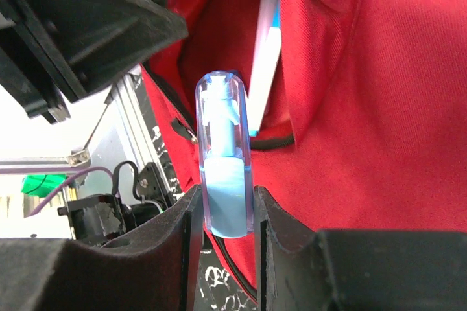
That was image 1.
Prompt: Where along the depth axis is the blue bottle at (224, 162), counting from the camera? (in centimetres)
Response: 12.7

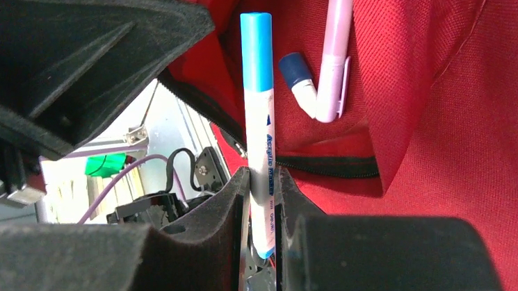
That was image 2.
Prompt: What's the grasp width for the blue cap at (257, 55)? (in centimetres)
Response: 1.2

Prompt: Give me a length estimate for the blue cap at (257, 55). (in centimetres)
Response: 3.0

